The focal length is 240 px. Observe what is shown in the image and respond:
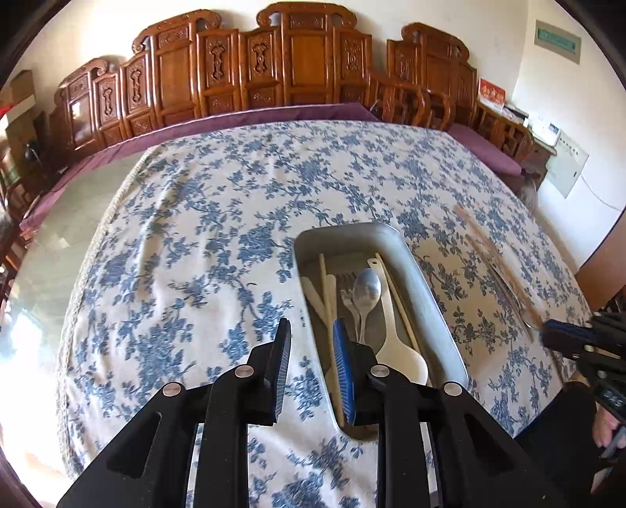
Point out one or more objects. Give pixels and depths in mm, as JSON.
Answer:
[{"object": "metal spoon", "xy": [367, 291], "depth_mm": 237}, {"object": "fork", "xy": [344, 295], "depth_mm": 246}, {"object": "white rice paddle", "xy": [395, 340], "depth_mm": 222}, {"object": "tablecloth", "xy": [196, 235], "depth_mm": 318}]

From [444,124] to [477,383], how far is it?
3.053 feet

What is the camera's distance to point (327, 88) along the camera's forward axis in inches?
40.25

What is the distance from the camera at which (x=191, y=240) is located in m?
0.311

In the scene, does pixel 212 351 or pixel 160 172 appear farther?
pixel 160 172

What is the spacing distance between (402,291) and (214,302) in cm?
21.6

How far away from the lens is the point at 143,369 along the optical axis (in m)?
0.197

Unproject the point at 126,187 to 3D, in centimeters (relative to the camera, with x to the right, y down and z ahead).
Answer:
(-41.8, -17.5, 39.8)

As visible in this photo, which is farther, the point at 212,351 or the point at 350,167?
the point at 350,167

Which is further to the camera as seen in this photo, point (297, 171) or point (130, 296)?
point (297, 171)

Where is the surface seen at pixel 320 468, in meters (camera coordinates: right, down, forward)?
(0.007, 0.180, 0.157)

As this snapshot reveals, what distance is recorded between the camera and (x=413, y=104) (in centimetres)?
77.0

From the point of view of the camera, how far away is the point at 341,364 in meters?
0.087

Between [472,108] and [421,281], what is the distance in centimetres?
171.2

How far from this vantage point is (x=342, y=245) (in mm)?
283

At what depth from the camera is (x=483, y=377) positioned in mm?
205

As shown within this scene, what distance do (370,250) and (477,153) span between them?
989 mm

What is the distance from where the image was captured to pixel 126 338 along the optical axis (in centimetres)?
21.4
